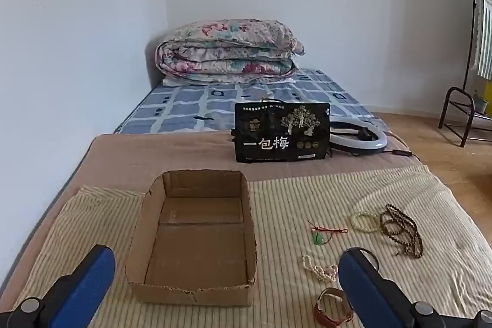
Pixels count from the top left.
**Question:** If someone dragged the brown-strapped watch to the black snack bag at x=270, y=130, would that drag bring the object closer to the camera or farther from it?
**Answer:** Farther

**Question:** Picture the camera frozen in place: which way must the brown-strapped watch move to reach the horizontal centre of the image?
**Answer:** Left

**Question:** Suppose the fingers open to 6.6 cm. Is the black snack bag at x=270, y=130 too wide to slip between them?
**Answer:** Yes

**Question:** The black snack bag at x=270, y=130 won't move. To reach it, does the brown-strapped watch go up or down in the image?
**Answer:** Up

